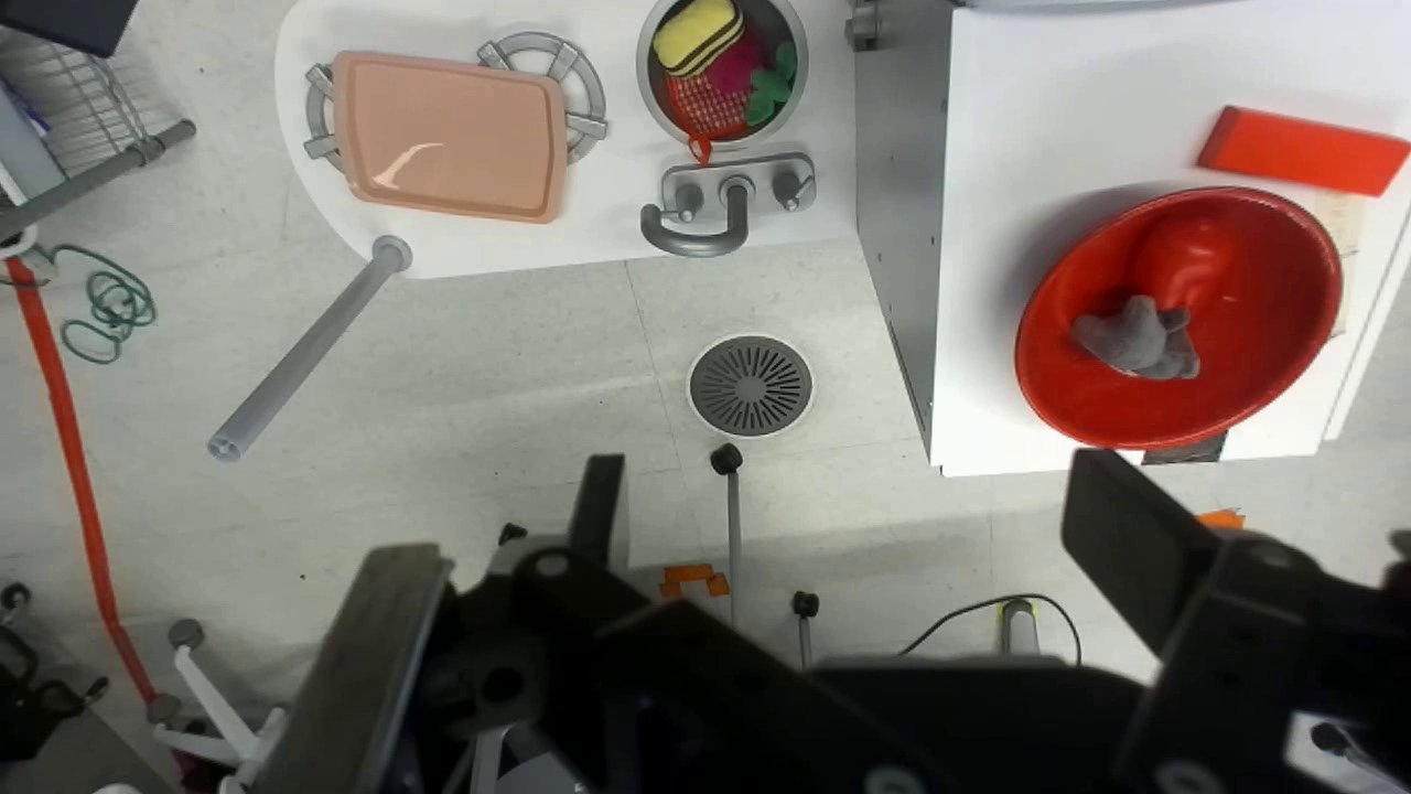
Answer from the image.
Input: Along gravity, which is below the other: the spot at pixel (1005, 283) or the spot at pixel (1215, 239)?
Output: The spot at pixel (1005, 283).
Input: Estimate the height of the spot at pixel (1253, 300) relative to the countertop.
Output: About 25 mm.
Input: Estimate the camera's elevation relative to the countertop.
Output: About 434 mm.
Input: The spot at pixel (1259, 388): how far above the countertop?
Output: About 47 mm.
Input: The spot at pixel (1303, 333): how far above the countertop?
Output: About 47 mm.
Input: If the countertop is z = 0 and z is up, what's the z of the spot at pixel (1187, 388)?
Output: About 28 mm.
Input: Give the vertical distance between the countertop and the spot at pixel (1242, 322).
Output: About 25 mm.
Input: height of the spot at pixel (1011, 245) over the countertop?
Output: About 0 mm.
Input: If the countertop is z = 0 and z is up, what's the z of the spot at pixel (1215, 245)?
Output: About 25 mm.
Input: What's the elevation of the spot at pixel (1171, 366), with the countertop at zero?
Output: About 30 mm.
